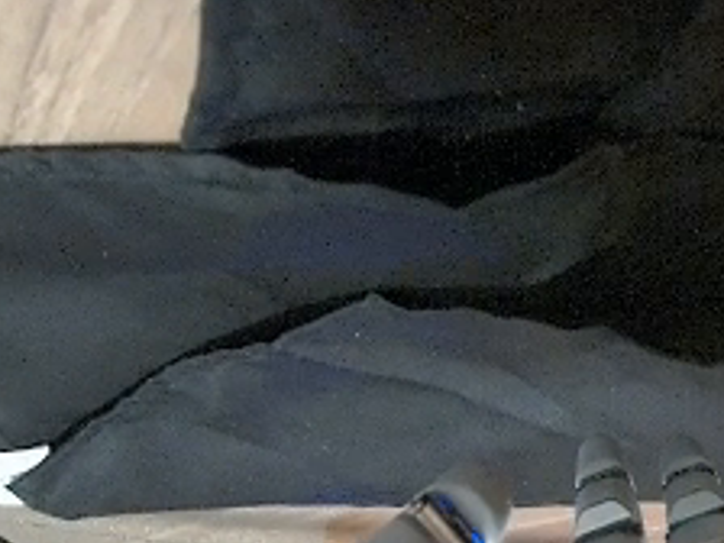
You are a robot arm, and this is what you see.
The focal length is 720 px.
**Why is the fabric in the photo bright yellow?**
The fabric is not bright yellow; it is dark grey to black.

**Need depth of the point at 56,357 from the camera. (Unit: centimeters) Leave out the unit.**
29

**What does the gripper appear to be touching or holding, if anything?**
Possibly the edge of the dark fabric; contact is unclear.

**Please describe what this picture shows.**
The picture shows dark, wrinkled fabric spread across a light wood-toned surface, with grey robotic fingertips visible along the bottom edge.

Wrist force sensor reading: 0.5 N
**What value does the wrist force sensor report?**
0.5 N

